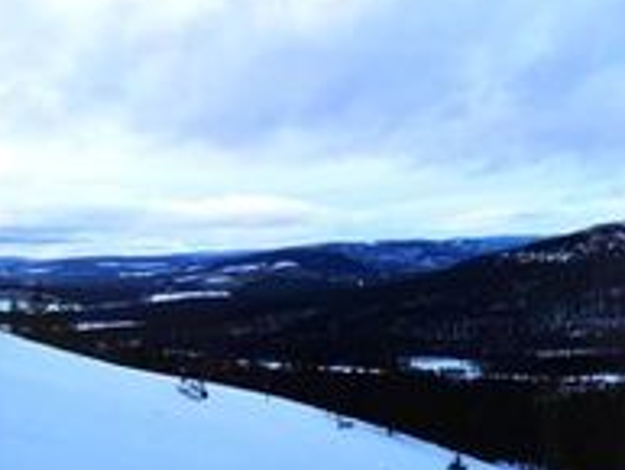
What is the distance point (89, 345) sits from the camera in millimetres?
65756

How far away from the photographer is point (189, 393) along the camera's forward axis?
27.8 metres

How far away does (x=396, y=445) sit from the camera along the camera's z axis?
26.0m

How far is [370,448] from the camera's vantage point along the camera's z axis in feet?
74.9

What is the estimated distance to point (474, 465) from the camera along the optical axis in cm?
2900

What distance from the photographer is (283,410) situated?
100 feet
